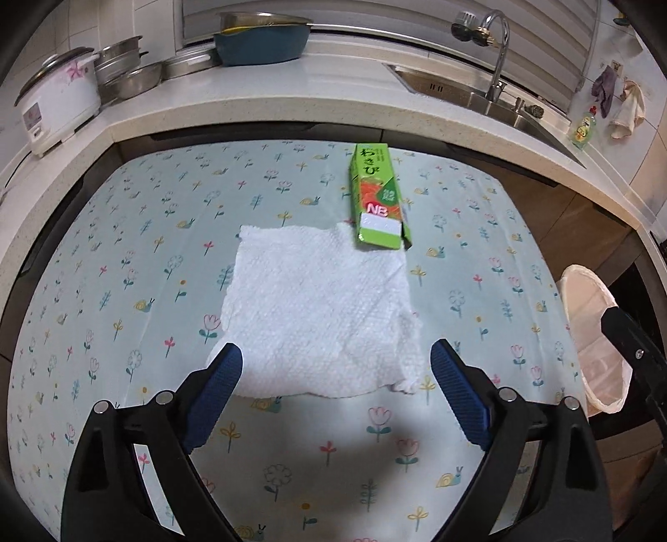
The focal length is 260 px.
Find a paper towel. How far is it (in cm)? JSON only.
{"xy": [317, 309], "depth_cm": 19.0}
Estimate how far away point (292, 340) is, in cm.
17.3
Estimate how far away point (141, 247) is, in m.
0.212
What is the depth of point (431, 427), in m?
0.141
